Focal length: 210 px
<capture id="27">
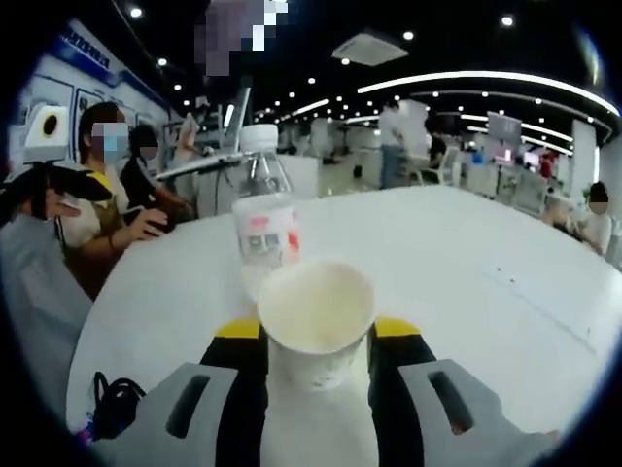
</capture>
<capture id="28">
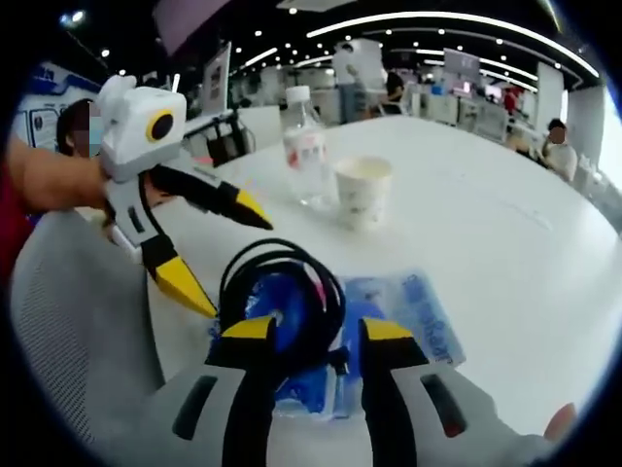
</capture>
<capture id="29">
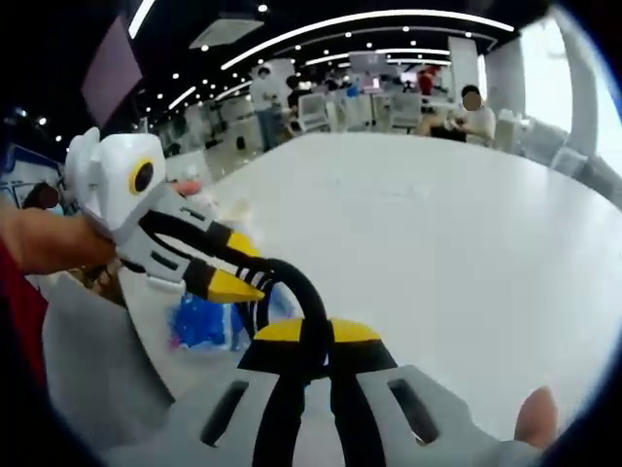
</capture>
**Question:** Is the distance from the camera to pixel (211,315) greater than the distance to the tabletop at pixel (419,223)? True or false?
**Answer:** False

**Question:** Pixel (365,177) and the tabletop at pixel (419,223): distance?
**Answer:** Approx. 23.9 cm

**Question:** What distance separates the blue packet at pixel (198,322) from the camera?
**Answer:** Approx. 23.5 cm

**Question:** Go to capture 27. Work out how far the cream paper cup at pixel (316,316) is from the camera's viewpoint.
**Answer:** Approx. 10.4 cm

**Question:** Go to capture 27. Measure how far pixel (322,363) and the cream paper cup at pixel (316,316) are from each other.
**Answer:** Approx. 2.6 cm

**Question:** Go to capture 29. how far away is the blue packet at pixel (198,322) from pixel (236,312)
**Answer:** Approx. 5.9 cm

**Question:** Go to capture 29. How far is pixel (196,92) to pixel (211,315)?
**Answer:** Approx. 647.4 cm

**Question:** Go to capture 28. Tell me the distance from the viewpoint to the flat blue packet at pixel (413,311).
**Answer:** Approx. 14.8 cm

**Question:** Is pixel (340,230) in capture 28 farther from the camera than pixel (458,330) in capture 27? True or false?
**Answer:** True

